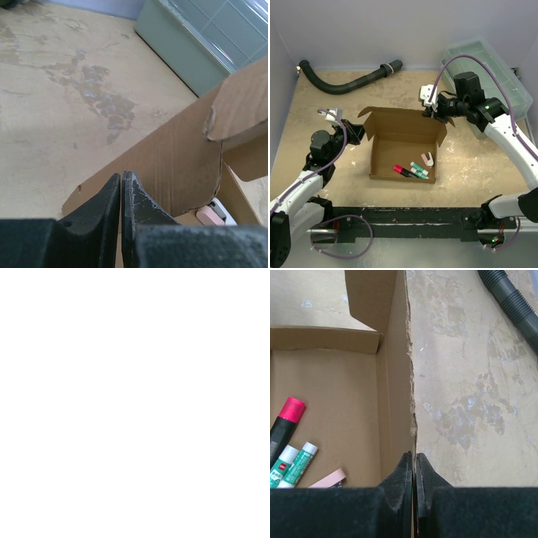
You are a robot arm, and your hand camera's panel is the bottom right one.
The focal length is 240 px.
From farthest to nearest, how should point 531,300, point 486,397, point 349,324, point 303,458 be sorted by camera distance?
point 531,300 → point 486,397 → point 349,324 → point 303,458

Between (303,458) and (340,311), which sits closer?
(303,458)

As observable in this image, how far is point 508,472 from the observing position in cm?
44.9

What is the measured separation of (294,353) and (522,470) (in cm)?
45.8

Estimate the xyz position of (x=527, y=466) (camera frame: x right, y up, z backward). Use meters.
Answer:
(0.245, -0.124, -0.463)

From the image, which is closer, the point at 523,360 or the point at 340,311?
the point at 340,311

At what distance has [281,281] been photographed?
423mm

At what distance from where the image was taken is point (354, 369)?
1.324ft

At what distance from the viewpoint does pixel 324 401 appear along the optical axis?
0.383 m

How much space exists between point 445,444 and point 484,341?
0.774 feet

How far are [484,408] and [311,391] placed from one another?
0.314 metres

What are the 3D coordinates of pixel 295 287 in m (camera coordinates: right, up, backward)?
(-0.186, 0.200, -0.427)

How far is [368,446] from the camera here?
0.384 meters

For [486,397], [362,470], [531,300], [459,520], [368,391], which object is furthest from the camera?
[531,300]

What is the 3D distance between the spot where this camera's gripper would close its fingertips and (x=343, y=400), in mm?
265

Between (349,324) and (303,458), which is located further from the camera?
(349,324)

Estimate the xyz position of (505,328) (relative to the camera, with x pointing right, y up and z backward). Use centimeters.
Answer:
(22.6, 16.8, -52.7)

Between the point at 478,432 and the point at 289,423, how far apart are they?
32.0 cm

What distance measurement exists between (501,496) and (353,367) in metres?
0.390

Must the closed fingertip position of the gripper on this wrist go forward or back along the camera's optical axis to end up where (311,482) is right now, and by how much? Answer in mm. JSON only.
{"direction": "forward", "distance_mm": 206}

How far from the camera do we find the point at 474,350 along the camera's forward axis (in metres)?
0.492

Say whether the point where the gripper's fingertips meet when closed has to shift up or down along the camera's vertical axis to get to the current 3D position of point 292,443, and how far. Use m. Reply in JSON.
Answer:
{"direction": "down", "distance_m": 0.029}

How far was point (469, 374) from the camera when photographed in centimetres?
47.7

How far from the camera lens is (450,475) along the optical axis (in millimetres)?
420

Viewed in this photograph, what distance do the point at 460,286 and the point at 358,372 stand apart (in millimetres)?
306

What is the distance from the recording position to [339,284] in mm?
450

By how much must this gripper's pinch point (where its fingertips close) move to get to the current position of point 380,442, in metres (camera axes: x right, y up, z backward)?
(-0.044, -0.032, -0.237)
